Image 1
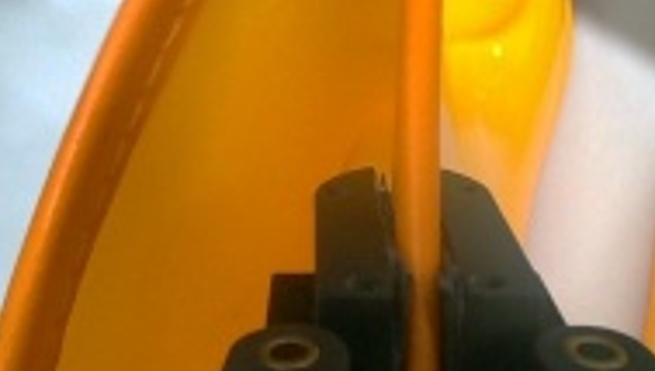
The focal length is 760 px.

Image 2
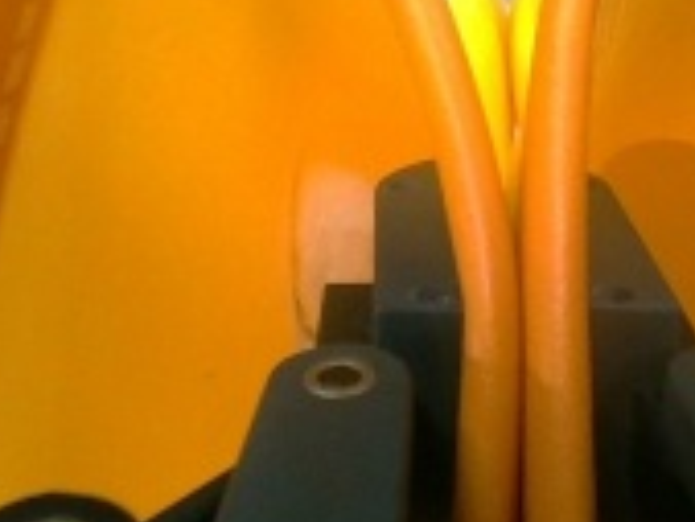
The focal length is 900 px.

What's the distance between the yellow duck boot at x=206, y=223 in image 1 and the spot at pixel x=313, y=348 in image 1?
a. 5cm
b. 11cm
b.
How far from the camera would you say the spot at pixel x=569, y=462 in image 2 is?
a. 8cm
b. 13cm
a.
